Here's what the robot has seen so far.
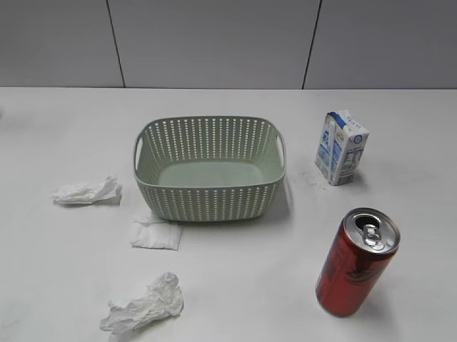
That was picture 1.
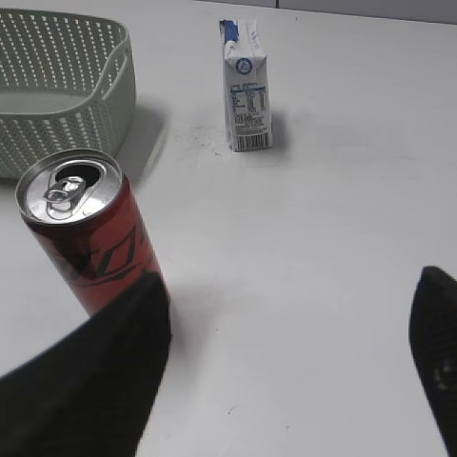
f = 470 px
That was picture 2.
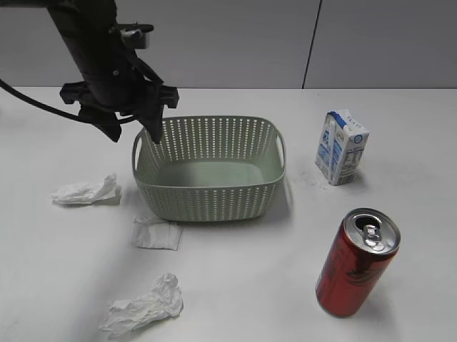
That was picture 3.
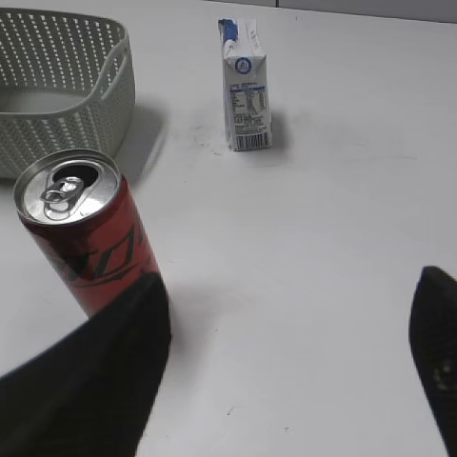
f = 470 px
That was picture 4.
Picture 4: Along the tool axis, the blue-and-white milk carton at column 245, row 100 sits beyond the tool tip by 13.5 inches.
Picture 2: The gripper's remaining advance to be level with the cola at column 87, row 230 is 5.4 inches.
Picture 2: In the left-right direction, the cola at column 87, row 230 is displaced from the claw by 4.4 inches left.
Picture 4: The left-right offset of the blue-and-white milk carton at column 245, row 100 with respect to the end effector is 1.5 inches left.
